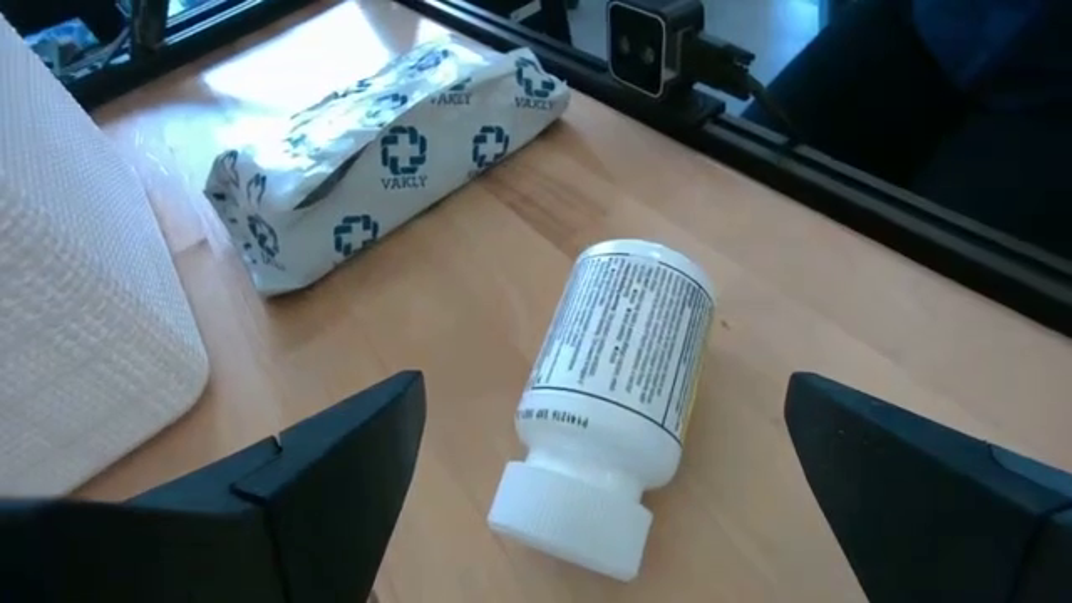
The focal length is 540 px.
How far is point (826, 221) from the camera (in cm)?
24.0
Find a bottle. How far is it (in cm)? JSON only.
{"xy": [617, 399], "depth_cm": 14.5}
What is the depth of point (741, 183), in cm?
26.6
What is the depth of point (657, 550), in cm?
16.8
